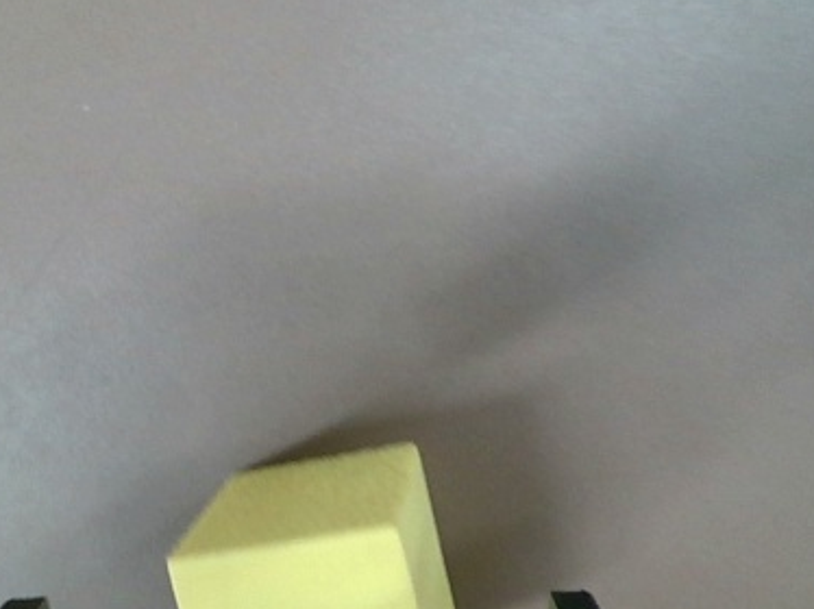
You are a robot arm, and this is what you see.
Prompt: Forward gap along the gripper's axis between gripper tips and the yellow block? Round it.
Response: Approx. 0.04 m.

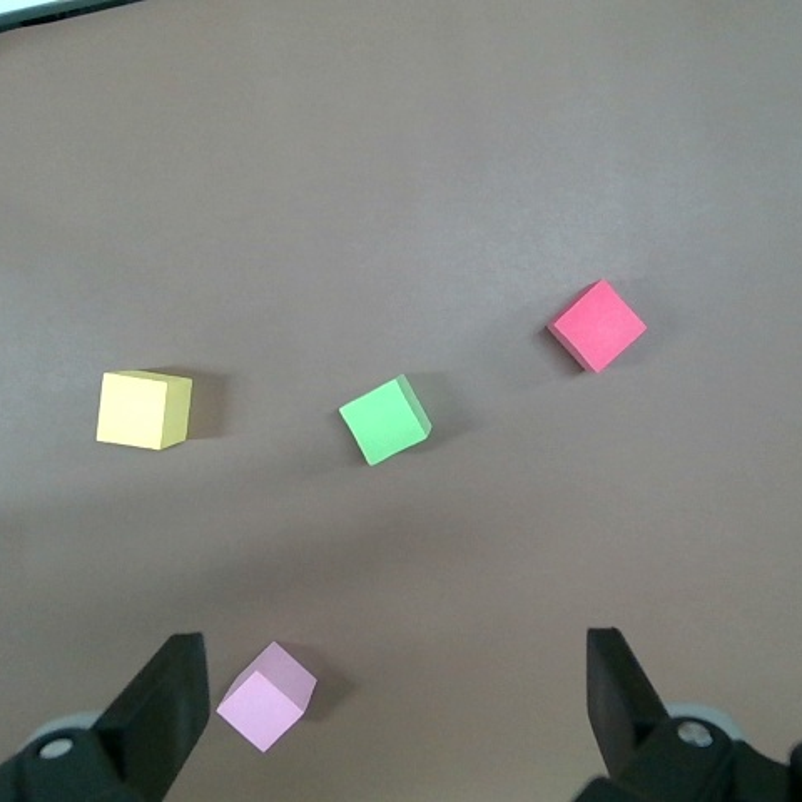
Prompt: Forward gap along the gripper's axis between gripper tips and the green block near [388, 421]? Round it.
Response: Approx. 0.42 m.

